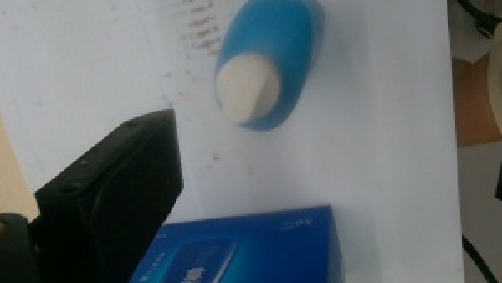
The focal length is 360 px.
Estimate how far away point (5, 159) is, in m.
0.42
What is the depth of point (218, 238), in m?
0.39
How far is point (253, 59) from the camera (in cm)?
18.6
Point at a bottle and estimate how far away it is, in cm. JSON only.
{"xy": [268, 69], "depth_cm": 18.6}
